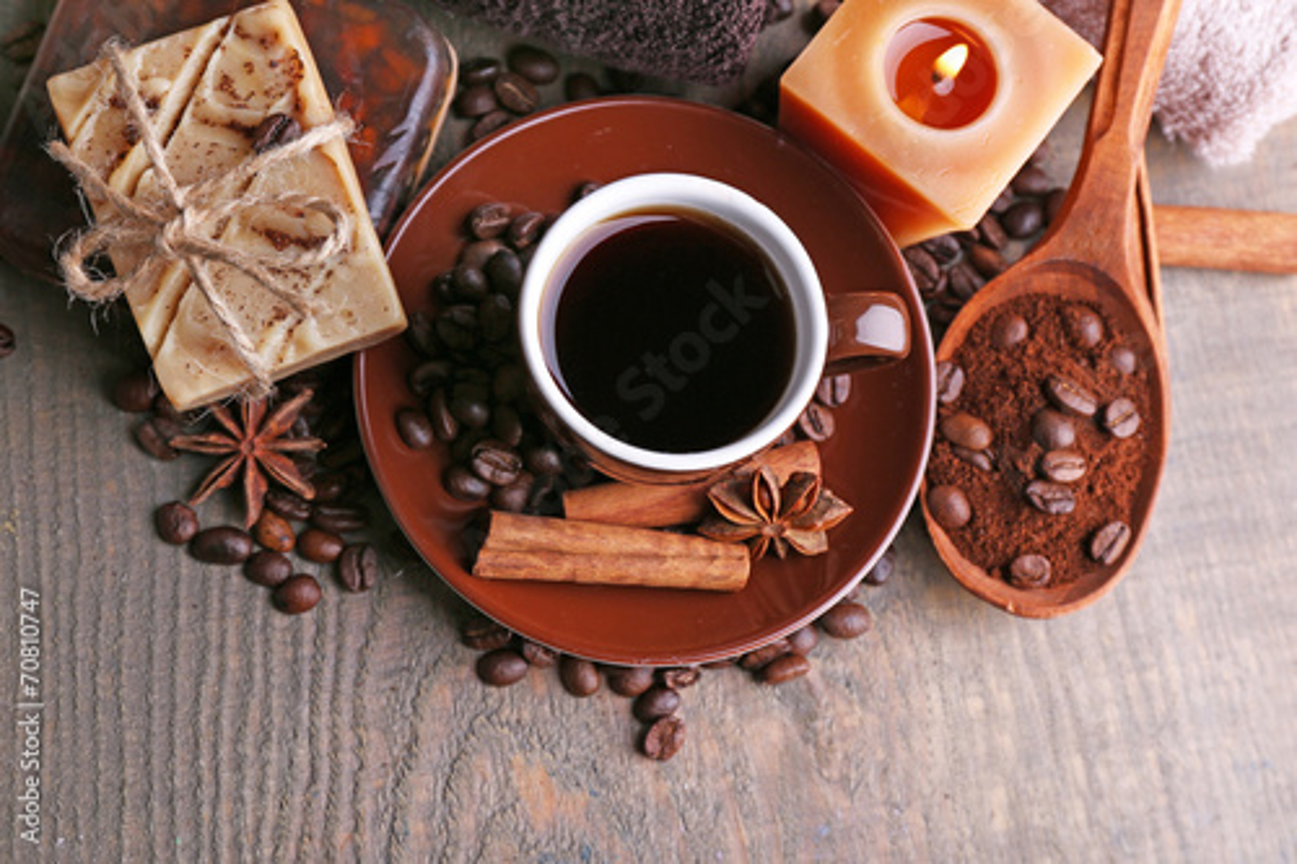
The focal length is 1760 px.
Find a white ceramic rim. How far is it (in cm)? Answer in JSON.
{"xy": [737, 221], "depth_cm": 42.7}
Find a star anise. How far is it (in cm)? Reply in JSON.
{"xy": [252, 452], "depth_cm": 46.0}
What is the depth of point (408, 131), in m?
0.46
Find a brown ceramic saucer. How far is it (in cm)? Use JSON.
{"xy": [849, 455], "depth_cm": 45.8}
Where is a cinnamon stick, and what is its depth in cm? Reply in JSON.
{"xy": [608, 556], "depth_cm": 44.9}
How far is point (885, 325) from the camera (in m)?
0.41
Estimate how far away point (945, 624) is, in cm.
49.4
